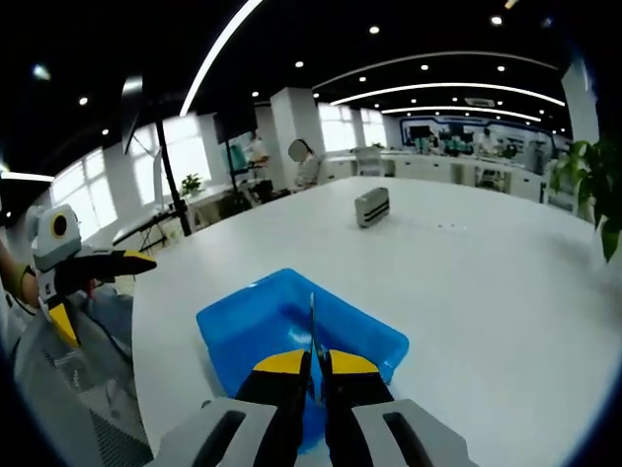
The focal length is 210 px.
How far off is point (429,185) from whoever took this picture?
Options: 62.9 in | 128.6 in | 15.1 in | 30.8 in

30.8 in

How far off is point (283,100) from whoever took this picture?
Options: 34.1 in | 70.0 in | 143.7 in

143.7 in

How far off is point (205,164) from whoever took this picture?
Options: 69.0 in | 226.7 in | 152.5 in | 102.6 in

152.5 in

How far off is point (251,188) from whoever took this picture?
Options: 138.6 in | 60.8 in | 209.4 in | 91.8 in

91.8 in

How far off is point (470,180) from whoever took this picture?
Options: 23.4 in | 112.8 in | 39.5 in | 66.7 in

112.8 in

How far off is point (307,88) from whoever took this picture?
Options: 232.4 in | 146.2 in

146.2 in

